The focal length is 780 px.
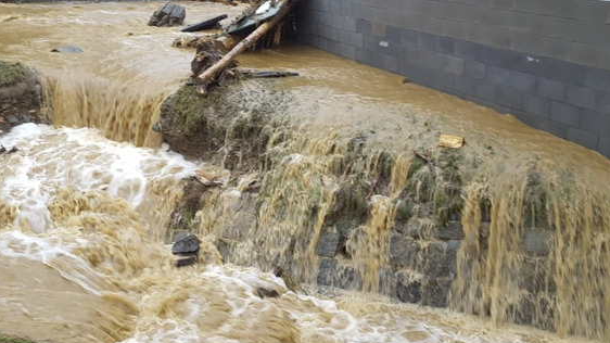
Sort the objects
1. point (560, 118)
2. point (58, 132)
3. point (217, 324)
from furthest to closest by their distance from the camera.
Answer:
point (58, 132) → point (560, 118) → point (217, 324)

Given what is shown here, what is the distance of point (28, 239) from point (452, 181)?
497 cm

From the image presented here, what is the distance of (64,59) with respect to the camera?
13.2 m

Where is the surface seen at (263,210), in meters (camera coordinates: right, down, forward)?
(-0.51, 0.47, 9.49)

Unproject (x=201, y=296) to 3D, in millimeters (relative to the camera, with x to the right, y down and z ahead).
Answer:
(-1130, 1364, 8425)

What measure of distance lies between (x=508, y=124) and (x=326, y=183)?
8.11 ft

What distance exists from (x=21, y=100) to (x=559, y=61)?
7.66 m

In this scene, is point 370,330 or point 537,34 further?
point 537,34

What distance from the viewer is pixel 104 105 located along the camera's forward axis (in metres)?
11.7

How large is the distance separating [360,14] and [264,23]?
1773mm

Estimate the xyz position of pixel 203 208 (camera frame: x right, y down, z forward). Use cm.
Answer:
(-129, 48, 982)

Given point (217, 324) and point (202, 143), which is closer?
point (217, 324)

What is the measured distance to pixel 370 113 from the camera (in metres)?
10.3

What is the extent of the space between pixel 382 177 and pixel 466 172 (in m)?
0.97

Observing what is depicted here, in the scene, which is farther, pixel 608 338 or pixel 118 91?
pixel 118 91

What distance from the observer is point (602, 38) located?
8759 mm

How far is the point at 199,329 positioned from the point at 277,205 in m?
2.19

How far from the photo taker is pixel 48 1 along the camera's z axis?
867 inches

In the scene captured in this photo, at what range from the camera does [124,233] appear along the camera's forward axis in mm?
9490

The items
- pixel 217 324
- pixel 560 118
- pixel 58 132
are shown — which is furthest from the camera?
pixel 58 132

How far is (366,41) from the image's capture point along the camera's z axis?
13078 millimetres

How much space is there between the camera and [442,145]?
9209 mm

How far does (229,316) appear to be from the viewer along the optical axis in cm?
805
